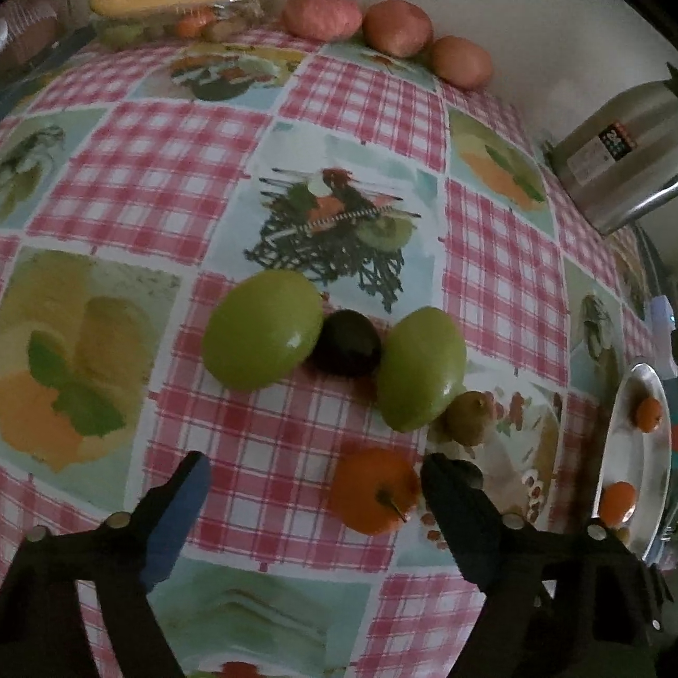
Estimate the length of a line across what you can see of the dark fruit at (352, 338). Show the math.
Actual size ~ 2.8 cm
Edges: (338, 376), (362, 315)
Size in the image = sqrt((362 - 338)**2 + (376 - 315)**2) = 66 px
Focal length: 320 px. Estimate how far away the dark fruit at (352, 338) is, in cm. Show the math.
Distance from the camera = focal length * actual size / size in the image = 320 * 2.8 / 66 = 13.6 cm
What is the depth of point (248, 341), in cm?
10.8
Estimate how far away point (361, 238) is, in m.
0.161
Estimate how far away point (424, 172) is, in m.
0.180
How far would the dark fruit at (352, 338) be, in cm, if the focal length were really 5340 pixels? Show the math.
Distance from the camera = focal length * actual size / size in the image = 5340 * 2.8 / 66 = 226.5 cm
